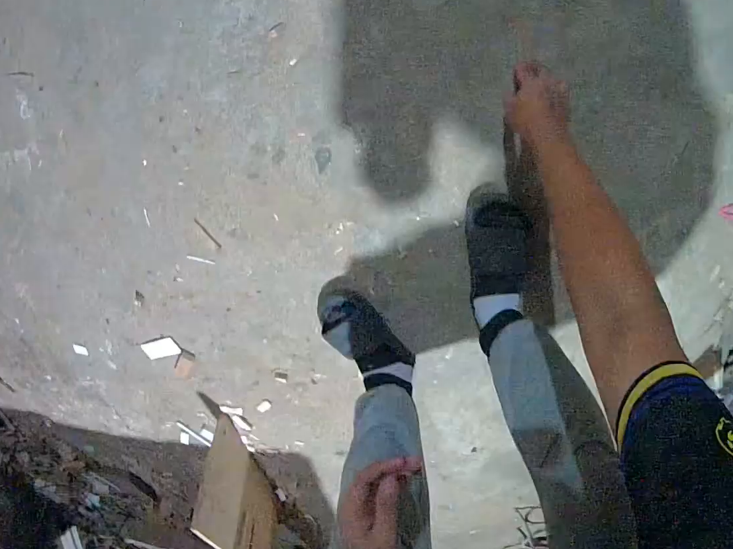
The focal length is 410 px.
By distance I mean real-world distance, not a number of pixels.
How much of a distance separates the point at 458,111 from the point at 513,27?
162 millimetres

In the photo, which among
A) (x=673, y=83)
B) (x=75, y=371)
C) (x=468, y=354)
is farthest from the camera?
(x=75, y=371)

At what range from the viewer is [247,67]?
0.551 m

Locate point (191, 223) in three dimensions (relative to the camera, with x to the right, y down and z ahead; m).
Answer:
(-0.326, -0.092, 0.702)

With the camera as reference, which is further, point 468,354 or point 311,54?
point 468,354

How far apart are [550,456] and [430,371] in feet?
1.562

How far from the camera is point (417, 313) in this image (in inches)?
31.27

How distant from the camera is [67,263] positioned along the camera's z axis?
762 mm

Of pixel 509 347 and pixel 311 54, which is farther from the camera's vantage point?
pixel 509 347

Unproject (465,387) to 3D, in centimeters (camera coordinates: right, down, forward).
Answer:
(24.1, 28.3, 96.5)

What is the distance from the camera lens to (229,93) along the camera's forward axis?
572mm

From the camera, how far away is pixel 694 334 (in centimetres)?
88.4

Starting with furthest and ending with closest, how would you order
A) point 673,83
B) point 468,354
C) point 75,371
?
point 75,371 > point 468,354 > point 673,83

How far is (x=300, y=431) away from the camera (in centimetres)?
108.4

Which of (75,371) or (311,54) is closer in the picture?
(311,54)

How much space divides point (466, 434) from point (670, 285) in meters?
0.707

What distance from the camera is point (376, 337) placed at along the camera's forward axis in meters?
0.814

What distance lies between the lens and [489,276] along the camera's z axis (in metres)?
0.716

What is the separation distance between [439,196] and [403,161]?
3.44 inches

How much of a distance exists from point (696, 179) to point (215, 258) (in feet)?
3.215

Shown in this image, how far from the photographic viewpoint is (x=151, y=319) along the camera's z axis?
33.49 inches

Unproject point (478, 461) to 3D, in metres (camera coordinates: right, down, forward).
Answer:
(0.366, 0.635, 1.232)

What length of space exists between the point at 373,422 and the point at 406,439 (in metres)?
0.067
